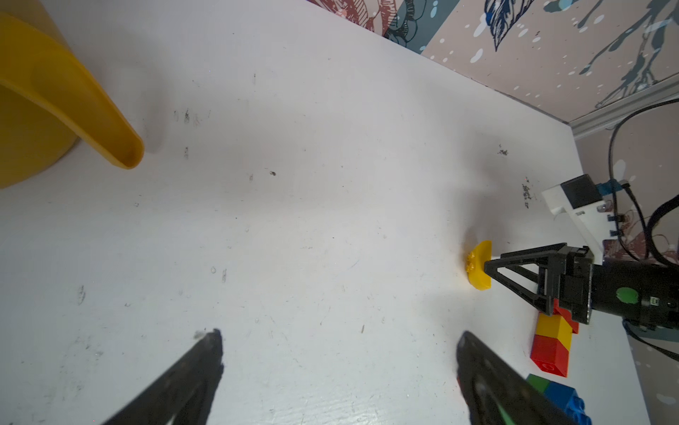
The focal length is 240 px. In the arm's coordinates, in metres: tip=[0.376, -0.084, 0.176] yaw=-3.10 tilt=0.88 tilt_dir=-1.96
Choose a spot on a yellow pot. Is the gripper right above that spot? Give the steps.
Yellow pot: pixel (55, 103)
Going straight down, the gripper lands at: (265, 311)
Gap right in the image ≈ -0.131 m
Gap up in the image ≈ 0.103 m
Image right, in the arm's axes = (cos(yaw), sin(yaw)) = (cos(-3.10), sin(-3.10)) = (-0.999, -0.042)
Image up, in the arm's axes = (-sin(yaw), cos(yaw)) = (0.042, -0.999)
Move = gap right × image right + gap up × image up = -0.131 × (-0.999, -0.042) + 0.103 × (0.042, -0.999) = (0.135, -0.097) m
Target = tip + move = (0.376, -0.084) + (0.135, -0.097) = (0.511, -0.181) m
Distance to move = √(0.135² + (-0.097)²) = 0.166 m
Lined up (within 0.02 m)? 0.166 ≥ 0.02, so no
